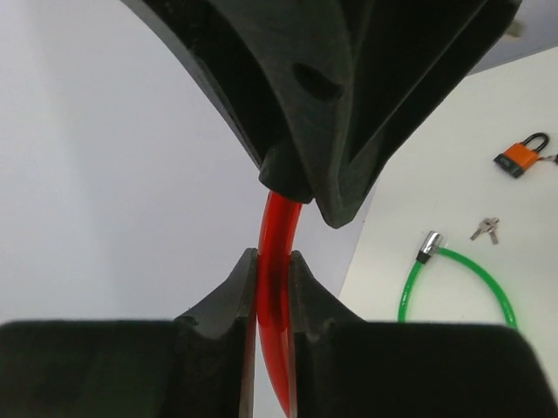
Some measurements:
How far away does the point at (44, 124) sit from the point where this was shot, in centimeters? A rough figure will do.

46 cm.

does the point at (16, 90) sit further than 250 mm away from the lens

Yes.

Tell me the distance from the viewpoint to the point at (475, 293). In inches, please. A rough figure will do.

19 in.

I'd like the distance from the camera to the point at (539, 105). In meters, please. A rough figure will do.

0.53 m.

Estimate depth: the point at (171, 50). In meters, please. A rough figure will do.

0.08 m.

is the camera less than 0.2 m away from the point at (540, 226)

No.

